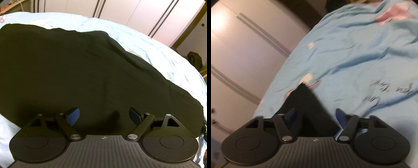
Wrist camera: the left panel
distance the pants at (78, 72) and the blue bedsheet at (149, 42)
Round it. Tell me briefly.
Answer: Roughly 0.40m in a straight line.
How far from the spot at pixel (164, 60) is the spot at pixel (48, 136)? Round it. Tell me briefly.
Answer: Around 0.48m, point to point.
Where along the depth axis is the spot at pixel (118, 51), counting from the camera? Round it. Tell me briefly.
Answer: Close to 0.24m.
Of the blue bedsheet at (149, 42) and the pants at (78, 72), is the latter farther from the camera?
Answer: Nope.
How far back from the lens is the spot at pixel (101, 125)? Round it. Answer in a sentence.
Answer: The depth is 0.15m.
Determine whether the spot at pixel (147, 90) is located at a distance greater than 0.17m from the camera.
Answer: Yep.
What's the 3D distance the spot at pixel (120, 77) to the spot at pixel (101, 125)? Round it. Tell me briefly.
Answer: roughly 0.11m
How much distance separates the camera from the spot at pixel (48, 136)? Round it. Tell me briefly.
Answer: Estimated at 0.06m.
